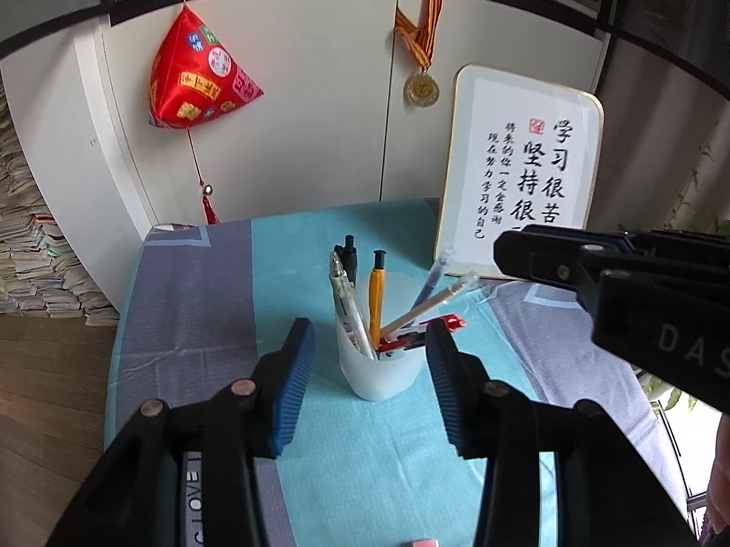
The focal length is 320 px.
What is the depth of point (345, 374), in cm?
27.3
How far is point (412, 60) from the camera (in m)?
0.50
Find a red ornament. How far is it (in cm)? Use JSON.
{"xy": [197, 79], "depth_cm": 33.5}
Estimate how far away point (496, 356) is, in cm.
29.9
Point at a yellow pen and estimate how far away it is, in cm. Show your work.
Location: (375, 302)
Edge pixels: (372, 344), (379, 250)
Span in the image = √((379 − 372)² + (344 − 250)²) = 94 px
Real span ≈ 6.8 cm
Distance = focal length × real span ÷ span in the image = 320 × 6.8 ÷ 94 = 23.1 cm
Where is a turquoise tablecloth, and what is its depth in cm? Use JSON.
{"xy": [372, 468], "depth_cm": 21.8}
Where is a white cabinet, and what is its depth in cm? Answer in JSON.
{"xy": [295, 105], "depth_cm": 51.7}
